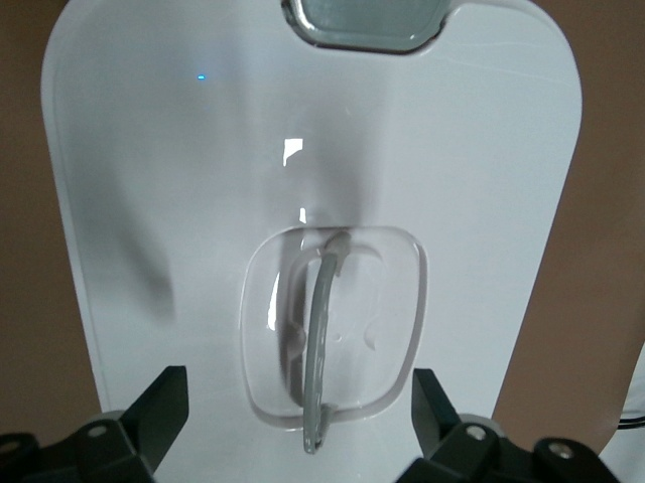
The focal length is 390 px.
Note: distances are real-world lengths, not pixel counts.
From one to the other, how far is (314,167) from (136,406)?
109 millimetres

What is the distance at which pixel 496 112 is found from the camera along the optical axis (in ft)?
0.565

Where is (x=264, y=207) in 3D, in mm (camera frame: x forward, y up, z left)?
(169, 16, 26)

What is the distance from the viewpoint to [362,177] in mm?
171

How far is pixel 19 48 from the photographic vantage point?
195 millimetres

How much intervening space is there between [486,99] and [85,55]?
0.160 meters

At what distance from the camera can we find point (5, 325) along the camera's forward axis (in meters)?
0.238

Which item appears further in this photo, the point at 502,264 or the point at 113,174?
the point at 502,264

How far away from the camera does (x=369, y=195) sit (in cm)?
17.6

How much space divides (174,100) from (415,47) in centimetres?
9.7

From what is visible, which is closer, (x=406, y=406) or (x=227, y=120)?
(x=227, y=120)

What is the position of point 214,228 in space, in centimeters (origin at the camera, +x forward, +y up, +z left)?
(17.0, 0.7, 4.8)

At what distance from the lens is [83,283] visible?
17.1 centimetres

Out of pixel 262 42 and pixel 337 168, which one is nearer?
pixel 262 42

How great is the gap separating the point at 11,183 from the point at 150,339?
4.65 inches

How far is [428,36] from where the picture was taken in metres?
0.155

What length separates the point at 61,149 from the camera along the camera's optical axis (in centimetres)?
14.7
